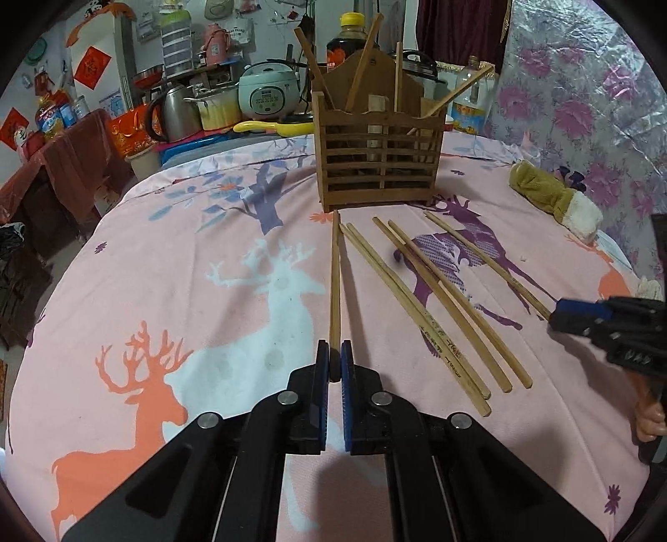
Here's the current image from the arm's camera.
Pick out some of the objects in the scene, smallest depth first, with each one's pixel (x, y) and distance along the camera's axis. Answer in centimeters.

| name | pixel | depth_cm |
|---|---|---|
| clear plastic oil bottle | [469, 110] | 55.5 |
| yellow plastic ladle | [283, 129] | 55.7 |
| green rice cooker | [267, 90] | 63.9 |
| stainless steel electric kettle | [179, 119] | 65.5 |
| yellow pot | [219, 108] | 67.4 |

